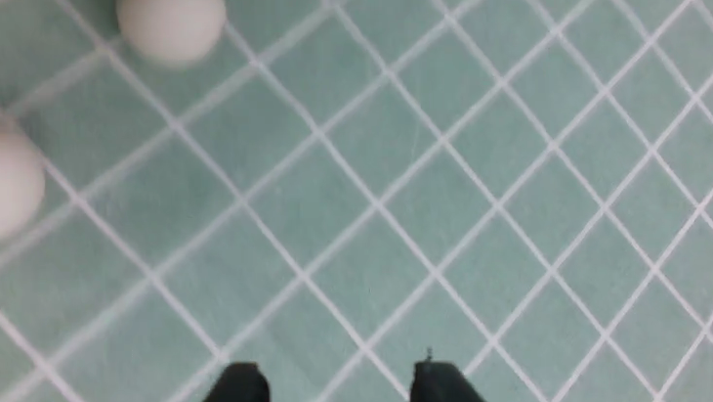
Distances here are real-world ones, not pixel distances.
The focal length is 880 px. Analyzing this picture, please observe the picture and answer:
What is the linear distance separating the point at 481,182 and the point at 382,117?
5.4 cm

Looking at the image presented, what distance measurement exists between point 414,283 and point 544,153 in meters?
0.10

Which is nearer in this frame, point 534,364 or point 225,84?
point 225,84

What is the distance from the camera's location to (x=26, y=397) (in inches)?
11.24

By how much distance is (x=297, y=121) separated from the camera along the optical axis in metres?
0.36

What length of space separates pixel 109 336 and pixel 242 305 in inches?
1.98

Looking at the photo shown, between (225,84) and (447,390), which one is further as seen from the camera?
(225,84)

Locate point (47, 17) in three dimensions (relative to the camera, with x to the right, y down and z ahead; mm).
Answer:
(-113, -67, 320)

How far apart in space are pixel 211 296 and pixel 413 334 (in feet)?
0.28

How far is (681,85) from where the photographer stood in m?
0.47

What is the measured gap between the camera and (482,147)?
0.40m

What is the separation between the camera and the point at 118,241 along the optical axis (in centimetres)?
31.2

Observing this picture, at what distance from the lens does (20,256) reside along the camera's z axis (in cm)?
29.5

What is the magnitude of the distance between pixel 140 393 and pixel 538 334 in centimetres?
17.6

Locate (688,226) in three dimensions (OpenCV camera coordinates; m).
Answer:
(0.164, 0.013, 0.446)

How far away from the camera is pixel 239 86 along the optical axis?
1.146ft

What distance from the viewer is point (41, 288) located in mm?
296

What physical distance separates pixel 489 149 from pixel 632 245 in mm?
88

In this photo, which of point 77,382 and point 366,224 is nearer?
point 77,382

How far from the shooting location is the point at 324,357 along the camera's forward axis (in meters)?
0.34

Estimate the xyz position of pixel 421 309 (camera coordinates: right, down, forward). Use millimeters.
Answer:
(27, 45, 363)

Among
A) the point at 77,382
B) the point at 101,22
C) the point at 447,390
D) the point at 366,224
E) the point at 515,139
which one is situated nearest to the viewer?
the point at 447,390

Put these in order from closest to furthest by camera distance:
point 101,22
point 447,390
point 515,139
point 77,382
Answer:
point 447,390
point 77,382
point 101,22
point 515,139
